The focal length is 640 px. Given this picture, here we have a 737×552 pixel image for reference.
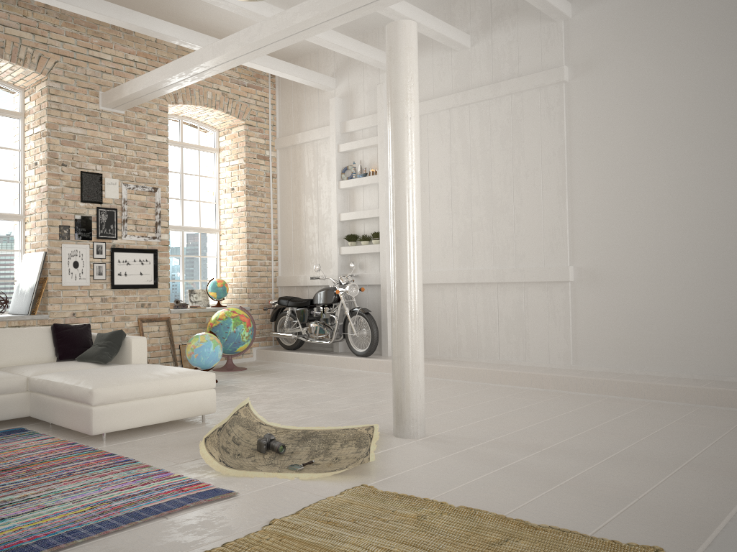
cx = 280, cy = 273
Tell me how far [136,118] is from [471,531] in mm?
7159

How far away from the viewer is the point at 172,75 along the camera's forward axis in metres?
7.12

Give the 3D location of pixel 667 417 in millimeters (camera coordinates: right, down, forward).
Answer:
(3202, 1202, 5302)

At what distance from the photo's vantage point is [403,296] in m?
4.73

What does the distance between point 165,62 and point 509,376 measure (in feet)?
20.0

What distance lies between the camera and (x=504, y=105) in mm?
7702

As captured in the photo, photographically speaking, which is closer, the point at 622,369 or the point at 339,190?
the point at 622,369

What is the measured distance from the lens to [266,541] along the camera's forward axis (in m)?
2.81

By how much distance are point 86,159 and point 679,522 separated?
716cm

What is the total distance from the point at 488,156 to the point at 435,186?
2.60 ft

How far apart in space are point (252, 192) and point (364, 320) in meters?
2.81

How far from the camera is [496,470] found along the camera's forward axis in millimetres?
3869

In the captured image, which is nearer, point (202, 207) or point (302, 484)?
point (302, 484)

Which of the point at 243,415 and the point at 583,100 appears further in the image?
the point at 583,100

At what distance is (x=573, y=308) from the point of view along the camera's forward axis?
714 cm

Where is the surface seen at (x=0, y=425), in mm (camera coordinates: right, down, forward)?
(-2340, 1283, 5369)

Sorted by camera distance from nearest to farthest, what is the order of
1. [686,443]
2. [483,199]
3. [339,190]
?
[686,443], [483,199], [339,190]

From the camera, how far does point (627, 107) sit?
22.2 ft

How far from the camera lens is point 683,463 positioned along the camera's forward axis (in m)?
3.96

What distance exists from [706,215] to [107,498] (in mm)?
6064

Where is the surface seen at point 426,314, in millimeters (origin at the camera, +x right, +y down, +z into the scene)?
(1930, 551, 8460)

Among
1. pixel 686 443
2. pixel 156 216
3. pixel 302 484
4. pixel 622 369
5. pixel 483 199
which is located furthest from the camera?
pixel 156 216

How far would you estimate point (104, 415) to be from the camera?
468 cm
